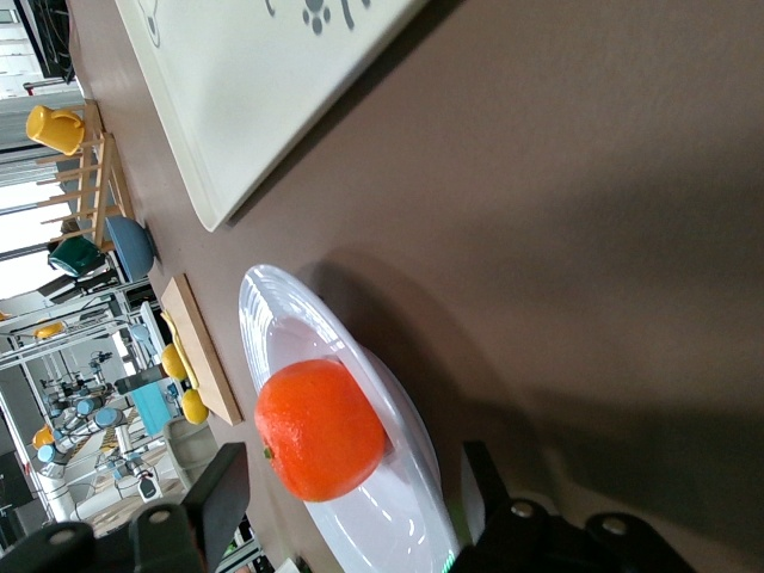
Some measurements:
<question>how far till the fingertips are even with the plate at (x=390, y=525)
Answer in mm. Answer in a sentence.</question>
<answer>It's 96 mm.</answer>
<question>Operator question: is the plate at (x=390, y=525) to the gripper's left in this view? (yes/no)</question>
<answer>no</answer>
<question>Left or right: where is the orange at (x=319, y=426) relative to the jaws? Answer in a sentence.</question>
<answer>It's left for the orange at (x=319, y=426).</answer>
<question>For alignment with the plate at (x=390, y=525), how much vertical motion in the tool frame does the gripper need? Answer in mm. Tell me briefly.</question>
<answer>Should be 91 mm down.</answer>
